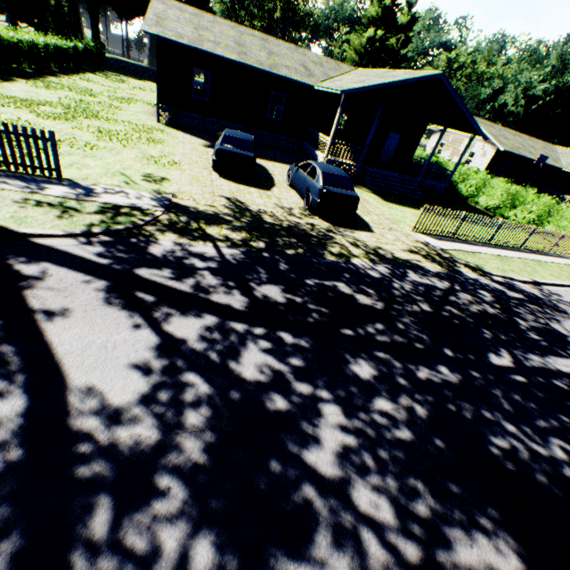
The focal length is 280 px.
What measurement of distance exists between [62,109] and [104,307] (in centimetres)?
1650

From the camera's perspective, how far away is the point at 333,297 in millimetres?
6895

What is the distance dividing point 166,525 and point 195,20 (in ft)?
82.9

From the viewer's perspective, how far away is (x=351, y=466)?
3.72 metres

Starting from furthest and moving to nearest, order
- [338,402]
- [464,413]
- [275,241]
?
[275,241] > [464,413] > [338,402]

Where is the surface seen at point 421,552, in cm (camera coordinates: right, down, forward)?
(151, 296, 315)

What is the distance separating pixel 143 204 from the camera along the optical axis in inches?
324

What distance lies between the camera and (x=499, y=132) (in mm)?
32344

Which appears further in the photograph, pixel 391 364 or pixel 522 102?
pixel 522 102

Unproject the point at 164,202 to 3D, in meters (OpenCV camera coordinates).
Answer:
(-3.67, -2.51, 8.67)

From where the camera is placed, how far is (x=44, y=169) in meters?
8.17

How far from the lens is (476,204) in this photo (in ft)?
75.6

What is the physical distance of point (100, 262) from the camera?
577 cm

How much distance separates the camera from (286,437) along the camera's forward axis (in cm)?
381

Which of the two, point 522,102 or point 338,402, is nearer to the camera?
point 338,402

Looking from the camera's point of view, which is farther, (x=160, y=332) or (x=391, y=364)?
(x=391, y=364)

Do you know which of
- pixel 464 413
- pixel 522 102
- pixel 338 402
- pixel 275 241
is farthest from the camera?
pixel 522 102

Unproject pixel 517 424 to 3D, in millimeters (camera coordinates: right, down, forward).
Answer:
(4124, 2468, 5047)

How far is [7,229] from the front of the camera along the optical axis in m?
5.76

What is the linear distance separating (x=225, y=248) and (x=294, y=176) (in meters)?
7.27

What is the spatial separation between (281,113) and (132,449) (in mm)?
21894

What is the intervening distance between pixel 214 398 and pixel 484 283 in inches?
399

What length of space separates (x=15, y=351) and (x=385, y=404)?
17.9 feet
